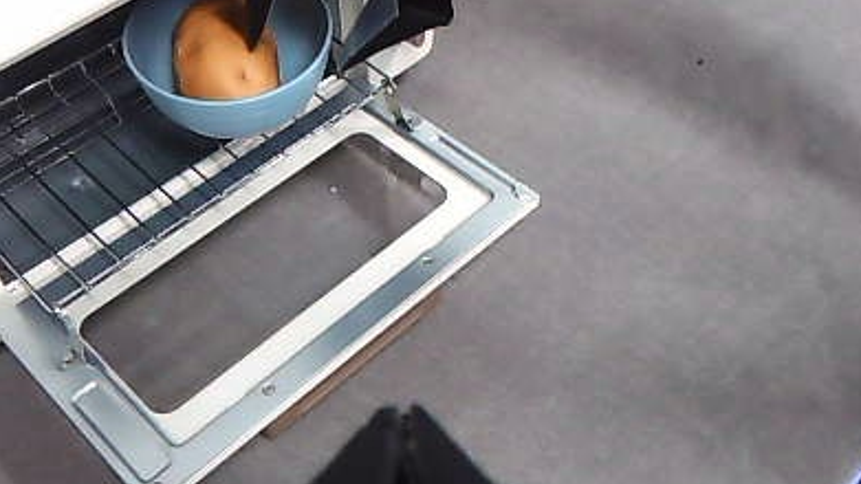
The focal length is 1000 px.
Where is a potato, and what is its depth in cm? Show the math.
Location: (221, 47)
Edge pixels: (175, 46), (276, 46)
Size in the image = 276 − 175 = 101 px
True size ≈ 6.0 cm
Depth = focal length × true size / size in the image = 1000 × 6.0 / 101 = 59.4 cm
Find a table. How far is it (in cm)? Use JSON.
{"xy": [716, 106], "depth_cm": 71.4}
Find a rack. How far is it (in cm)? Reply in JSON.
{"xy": [86, 161], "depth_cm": 65.3}
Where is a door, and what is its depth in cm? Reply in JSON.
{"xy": [285, 284], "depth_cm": 63.0}
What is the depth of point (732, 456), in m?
0.55
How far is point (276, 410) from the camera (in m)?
0.52
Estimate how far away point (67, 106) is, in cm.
67.6
